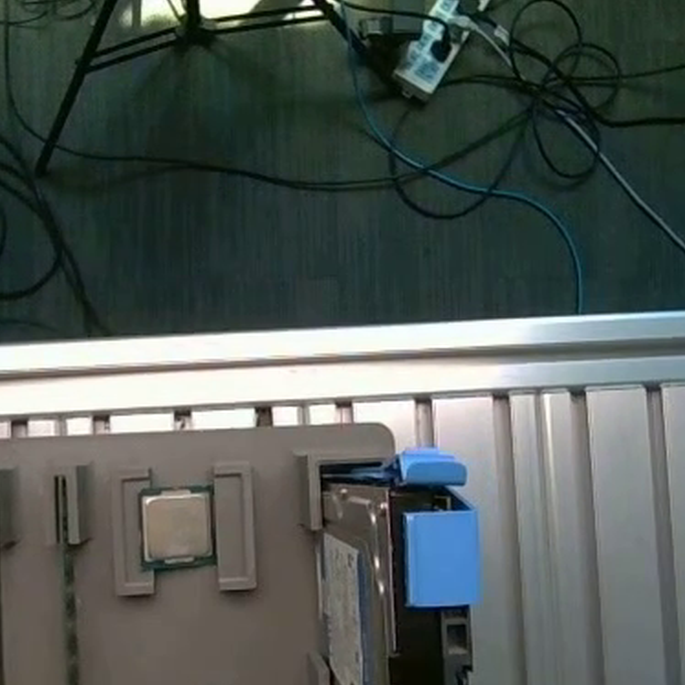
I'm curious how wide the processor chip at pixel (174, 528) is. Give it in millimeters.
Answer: Around 32 millimeters
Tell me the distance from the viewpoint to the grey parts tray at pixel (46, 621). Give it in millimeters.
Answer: Around 344 millimeters
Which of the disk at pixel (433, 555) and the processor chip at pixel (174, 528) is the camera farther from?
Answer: The processor chip
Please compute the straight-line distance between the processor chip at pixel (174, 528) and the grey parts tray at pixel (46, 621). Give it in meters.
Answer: Around 0.077 meters
